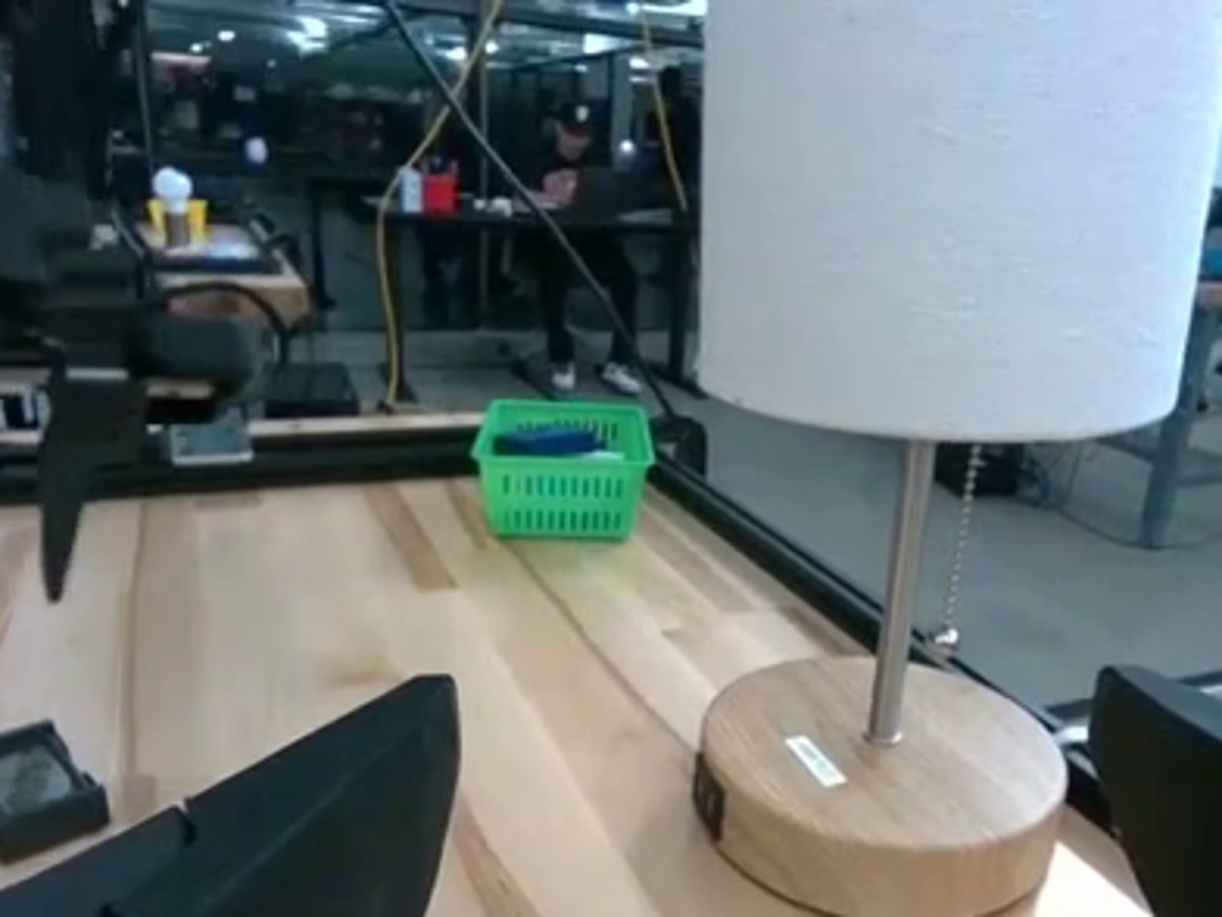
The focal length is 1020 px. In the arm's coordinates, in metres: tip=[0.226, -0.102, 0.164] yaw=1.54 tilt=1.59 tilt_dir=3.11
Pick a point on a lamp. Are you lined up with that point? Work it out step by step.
Lamp: at (964, 145)
Spot straight below the gripper: below the picture
Error right in the picture ≈ 0.051 m
Error up in the picture ≈ 0.175 m
Picture right, in the arm's axes = (cos(yaw), sin(yaw)) = (cos(1.54), sin(1.54)) = (0.031, 1.000)
Picture up, in the arm's axes = (-sin(yaw), cos(yaw)) = (-1.000, 0.031)
Move = error right × picture right + error up × picture up = 0.051 × (0.031, 1.000) + 0.175 × (-1.000, 0.031) = (-0.173, 0.056) m
New position = tip + move = (0.226, -0.102) + (-0.173, 0.056) = (0.053, -0.046) m
Length of the move = √((-0.173)² + 0.056²) = 0.182 m
Lined up (within 0.02 m)? 0.182 ≥ 0.02, so no
